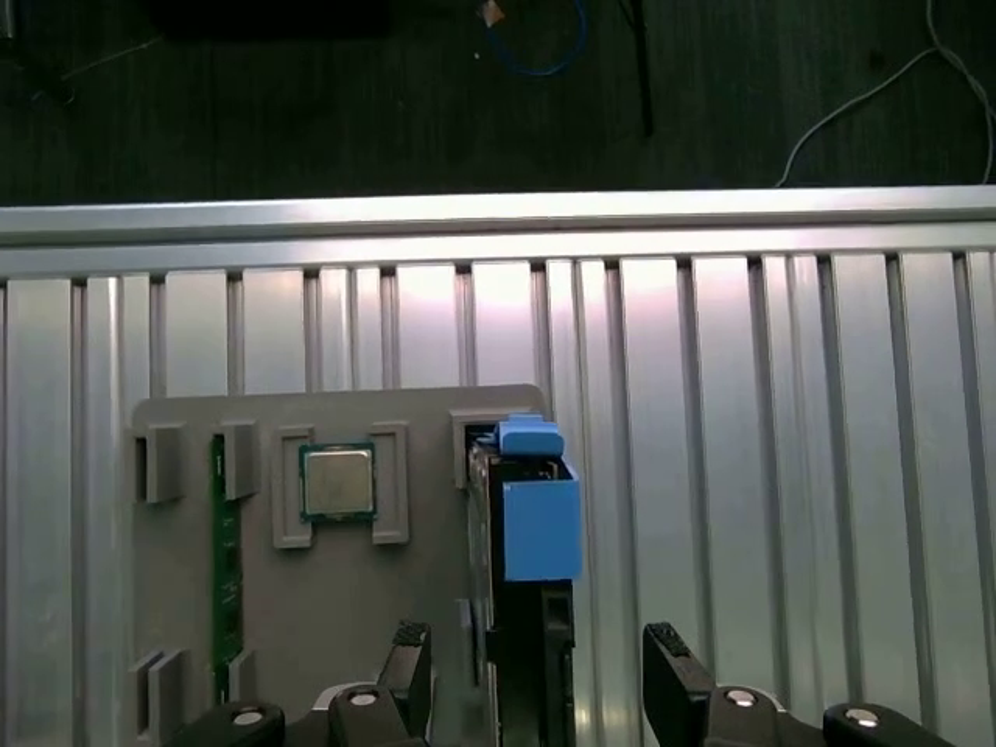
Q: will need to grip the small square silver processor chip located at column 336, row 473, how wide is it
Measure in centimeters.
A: Best guess: 3.3 cm.
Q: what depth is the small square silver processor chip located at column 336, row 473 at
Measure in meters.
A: 0.289 m, roughly.
